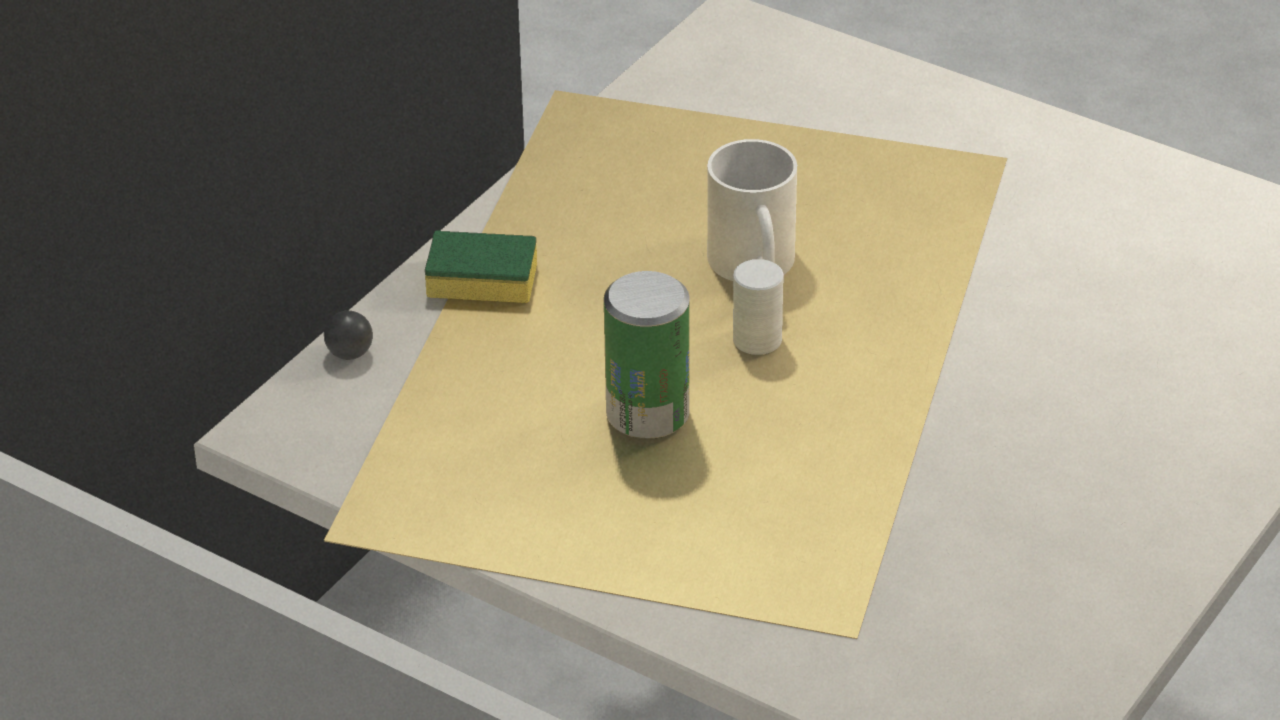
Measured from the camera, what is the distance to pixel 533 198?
2.715 m

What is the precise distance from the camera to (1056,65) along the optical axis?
3951 mm

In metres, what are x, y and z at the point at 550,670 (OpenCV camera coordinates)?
(-0.089, 0.310, 3.145)

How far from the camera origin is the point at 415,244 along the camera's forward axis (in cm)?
314.1

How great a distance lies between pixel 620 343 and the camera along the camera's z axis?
95.02 inches

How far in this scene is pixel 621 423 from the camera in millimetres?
2466

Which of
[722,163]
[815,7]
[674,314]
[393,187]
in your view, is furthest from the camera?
[815,7]

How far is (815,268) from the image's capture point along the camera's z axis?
2636 mm

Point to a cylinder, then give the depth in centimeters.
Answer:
(757, 306), 251.6 centimeters

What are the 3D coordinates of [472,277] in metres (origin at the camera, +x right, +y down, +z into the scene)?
(-0.138, -0.068, 2.591)

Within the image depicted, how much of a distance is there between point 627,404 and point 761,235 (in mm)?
225

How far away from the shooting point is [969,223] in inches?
105.58

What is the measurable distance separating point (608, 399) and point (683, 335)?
0.090 m

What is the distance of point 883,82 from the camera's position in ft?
9.338

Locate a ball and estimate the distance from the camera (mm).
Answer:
[348, 335], 2526 mm

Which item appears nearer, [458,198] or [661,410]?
[661,410]

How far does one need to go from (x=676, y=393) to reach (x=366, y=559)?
899mm

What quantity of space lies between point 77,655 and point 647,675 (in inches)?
16.42

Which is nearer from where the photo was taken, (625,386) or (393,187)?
(625,386)
